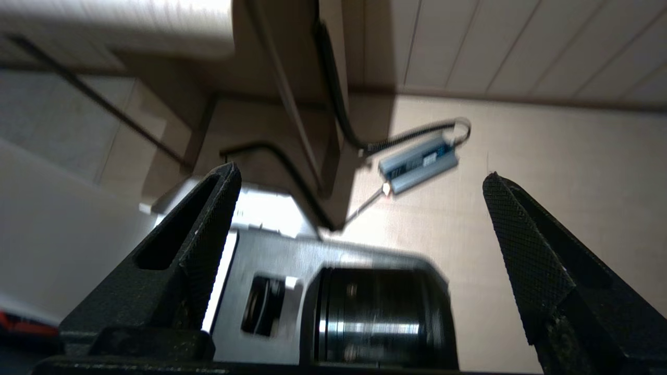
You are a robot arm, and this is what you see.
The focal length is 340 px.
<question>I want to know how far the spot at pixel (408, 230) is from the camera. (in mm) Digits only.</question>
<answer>1045</answer>
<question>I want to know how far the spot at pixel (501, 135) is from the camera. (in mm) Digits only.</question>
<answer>1093</answer>
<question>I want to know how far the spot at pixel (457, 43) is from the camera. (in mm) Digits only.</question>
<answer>888</answer>
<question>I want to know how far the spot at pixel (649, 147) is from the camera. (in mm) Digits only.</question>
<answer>1013</answer>
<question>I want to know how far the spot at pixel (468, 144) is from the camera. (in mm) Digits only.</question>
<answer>1096</answer>
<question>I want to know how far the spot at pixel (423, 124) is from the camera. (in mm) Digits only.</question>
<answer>1137</answer>
